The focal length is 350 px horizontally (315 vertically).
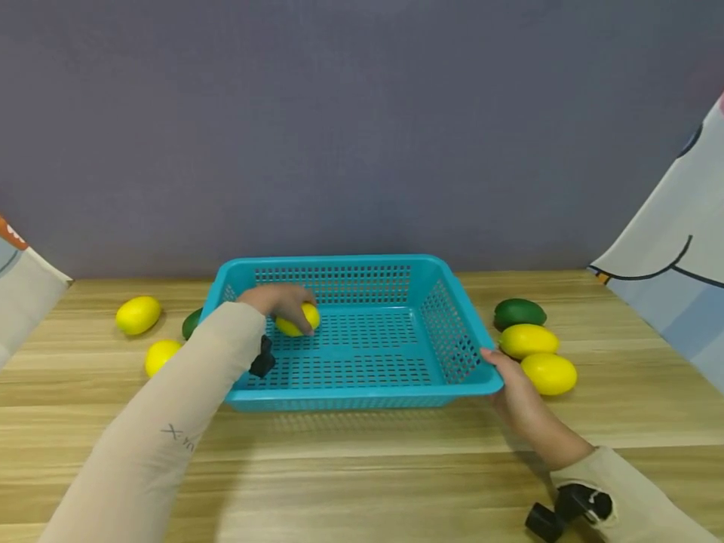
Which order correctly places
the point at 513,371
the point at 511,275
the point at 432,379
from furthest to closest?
the point at 511,275 → the point at 432,379 → the point at 513,371

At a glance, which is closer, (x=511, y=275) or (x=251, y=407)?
(x=251, y=407)

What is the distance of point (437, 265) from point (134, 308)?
468 mm

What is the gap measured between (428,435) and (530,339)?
21.5cm

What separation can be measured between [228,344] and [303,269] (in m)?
0.243

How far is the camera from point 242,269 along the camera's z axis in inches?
20.77

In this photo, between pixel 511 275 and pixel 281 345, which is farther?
pixel 511 275

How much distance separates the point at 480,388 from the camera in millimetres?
406

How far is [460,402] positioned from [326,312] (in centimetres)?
24.6

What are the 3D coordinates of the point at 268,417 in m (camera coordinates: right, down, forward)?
(-0.118, 0.206, 0.433)

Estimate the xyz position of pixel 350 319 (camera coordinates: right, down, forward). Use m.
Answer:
(-0.019, 0.088, 0.585)

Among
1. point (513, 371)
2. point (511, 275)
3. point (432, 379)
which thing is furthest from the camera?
point (511, 275)

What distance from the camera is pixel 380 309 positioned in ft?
1.987

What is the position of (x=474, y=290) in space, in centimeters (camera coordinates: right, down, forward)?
(20.9, 4.1, 69.6)

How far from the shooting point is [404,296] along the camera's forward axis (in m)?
0.603

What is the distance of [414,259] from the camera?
57.5cm

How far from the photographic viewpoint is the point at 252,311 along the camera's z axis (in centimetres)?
37.7

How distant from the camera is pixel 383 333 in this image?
0.568 m

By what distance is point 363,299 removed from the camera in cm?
60.0

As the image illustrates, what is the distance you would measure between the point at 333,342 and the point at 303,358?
56 millimetres

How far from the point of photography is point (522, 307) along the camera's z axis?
1.897 feet

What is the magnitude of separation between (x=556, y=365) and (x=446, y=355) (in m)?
0.134
